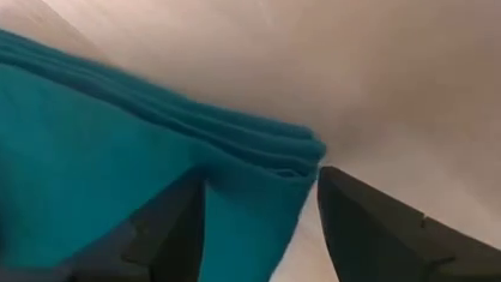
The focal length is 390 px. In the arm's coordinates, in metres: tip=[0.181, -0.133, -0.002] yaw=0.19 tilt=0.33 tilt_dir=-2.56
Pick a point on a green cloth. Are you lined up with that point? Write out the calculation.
Green cloth: at (85, 137)
Where the gripper would land: (267, 181)
Error right in the image ≈ -0.059 m
Error up in the image ≈ 0.006 m
Image right, in the arm's axes = (cos(yaw), sin(yaw)) = (cos(0.19), sin(0.19)) = (0.982, 0.189)
Image up, in the arm's axes = (-sin(yaw), cos(yaw)) = (-0.189, 0.982)
Move = error right × image right + error up × image up = -0.059 × (0.982, 0.189) + 0.006 × (-0.189, 0.982) = (-0.059, -0.005) m
Goal = tip + move = (0.181, -0.133) + (-0.059, -0.005) = (0.122, -0.138) m
Length of the move = √((-0.059)² + (-0.005)²) = 0.059 m
Lined up (within 0.02 m)? 0.059 ≥ 0.02, so no
